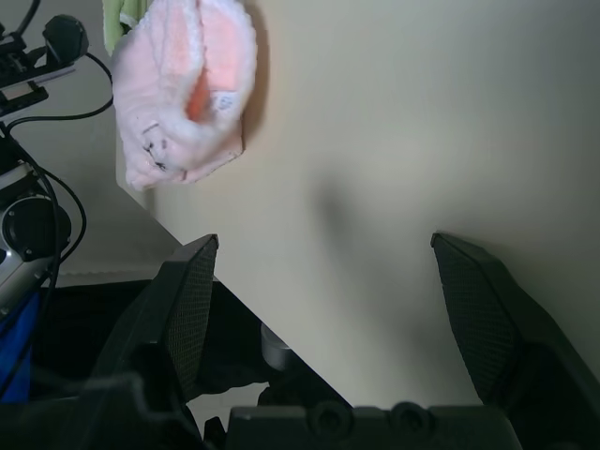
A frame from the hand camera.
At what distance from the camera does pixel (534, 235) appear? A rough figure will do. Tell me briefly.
In this image, the depth of pixel (534, 235) is roughly 11 centimetres.
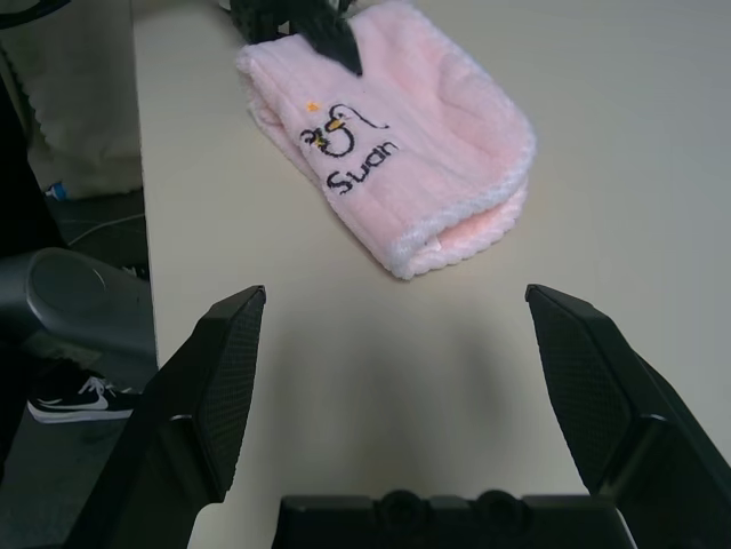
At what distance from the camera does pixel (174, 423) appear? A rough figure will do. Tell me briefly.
In this image, the depth of pixel (174, 423) is roughly 8 centimetres.
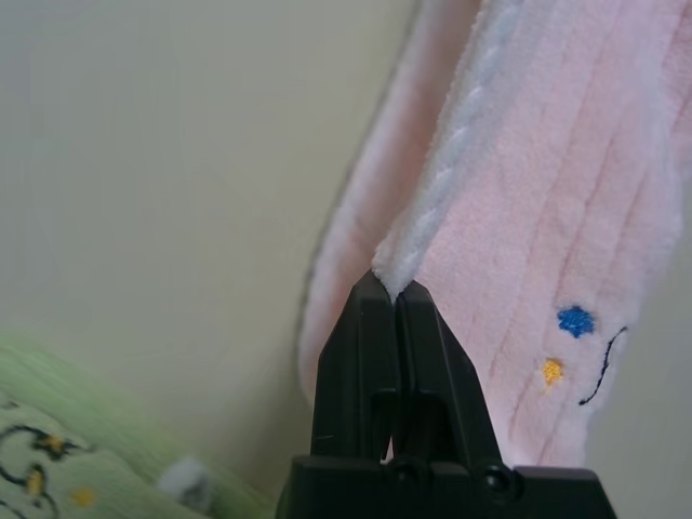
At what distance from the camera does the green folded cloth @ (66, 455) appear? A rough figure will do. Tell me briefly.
In this image, the depth of the green folded cloth @ (66, 455) is roughly 16 centimetres.
